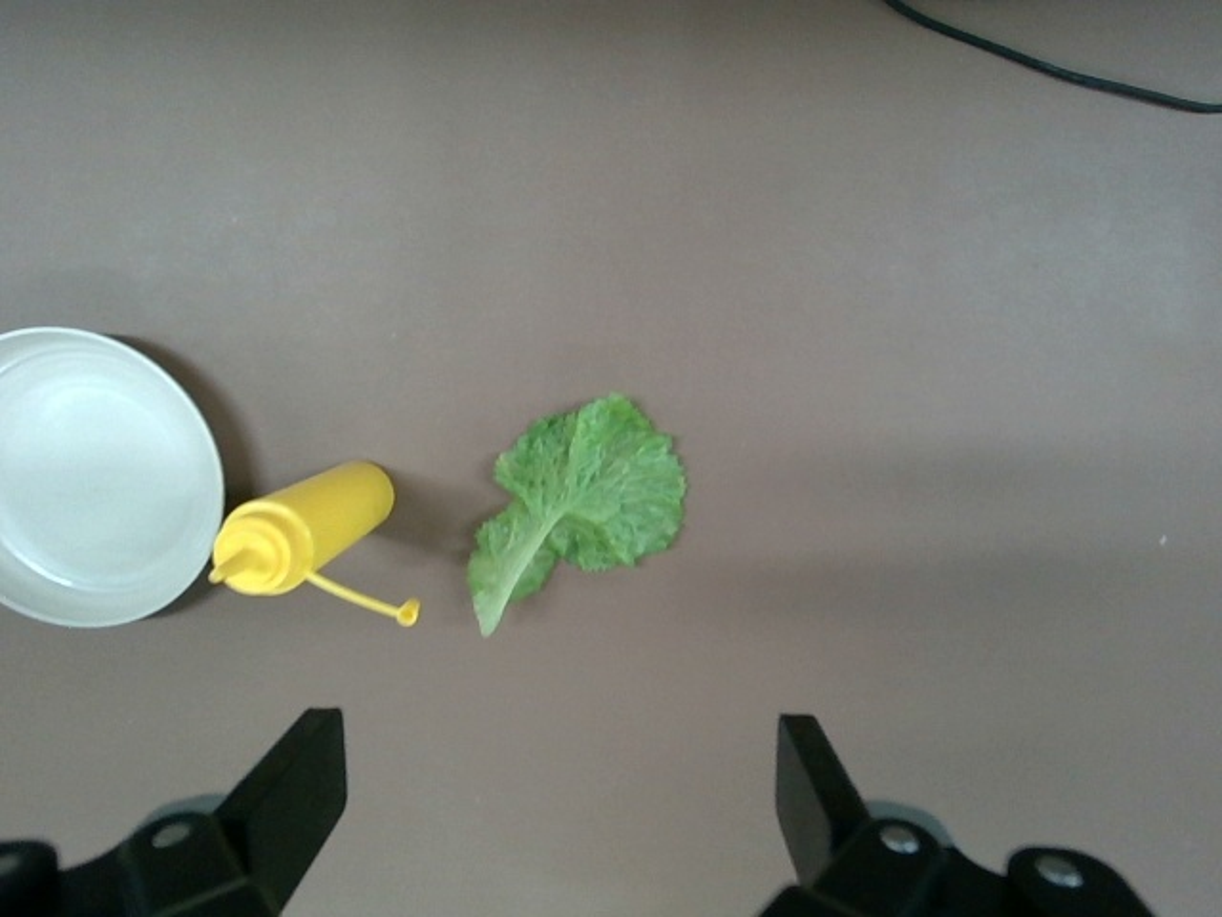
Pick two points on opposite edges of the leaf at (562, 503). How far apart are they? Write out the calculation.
Physical size ≈ 14.1 cm
Opposite edges: (478, 544), (673, 451)
Size in pixels = √((673 − 478)² + (544 − 451)²) = 216 px
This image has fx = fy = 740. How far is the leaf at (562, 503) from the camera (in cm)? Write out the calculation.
Distance = focal length × physical size / size in pixels = 740 × 14.1 / 216 = 48.3 cm
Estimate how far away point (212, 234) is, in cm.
47.2
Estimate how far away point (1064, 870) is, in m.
0.094
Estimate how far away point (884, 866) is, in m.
0.098
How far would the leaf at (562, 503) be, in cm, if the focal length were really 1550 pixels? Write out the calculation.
Distance = focal length × physical size / size in pixels = 1550 × 14.1 / 216 = 101.2 cm
